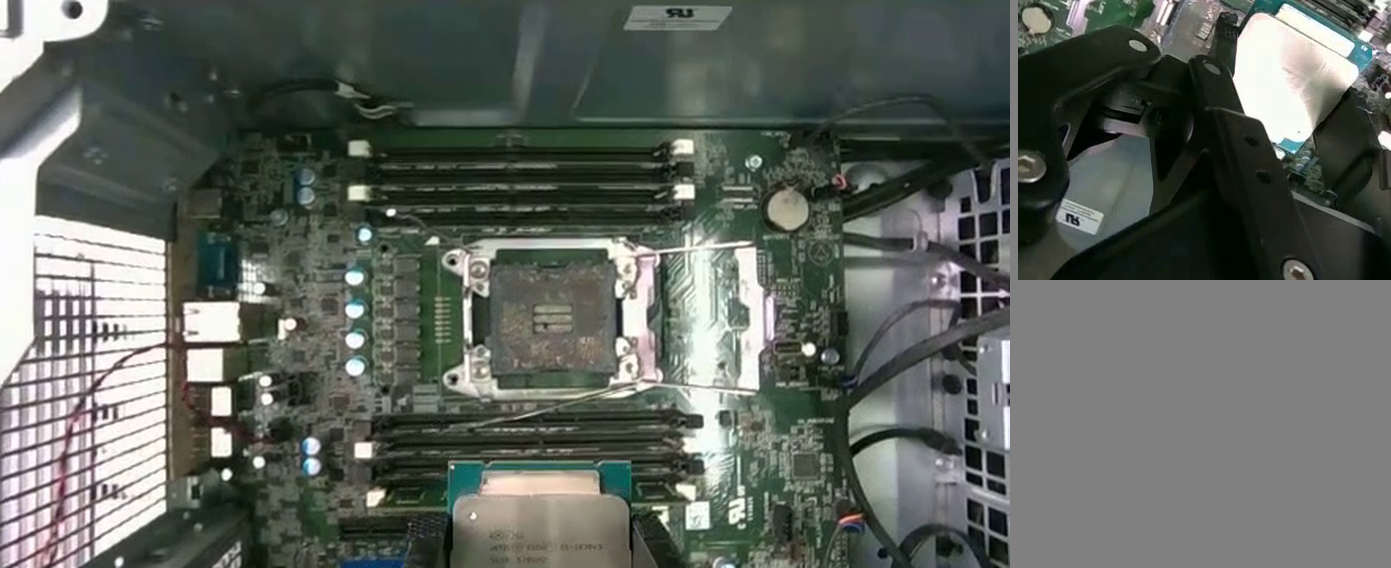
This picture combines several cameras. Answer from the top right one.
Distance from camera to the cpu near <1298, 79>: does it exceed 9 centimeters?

yes

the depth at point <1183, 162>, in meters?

approximately 0.097 meters

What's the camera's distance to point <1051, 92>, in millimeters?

approximately 80 millimeters

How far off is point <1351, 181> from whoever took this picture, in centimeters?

approximately 12.3 centimeters

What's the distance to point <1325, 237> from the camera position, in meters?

approximately 0.081 meters

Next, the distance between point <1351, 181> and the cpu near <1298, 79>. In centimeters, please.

approximately 4.0 centimeters

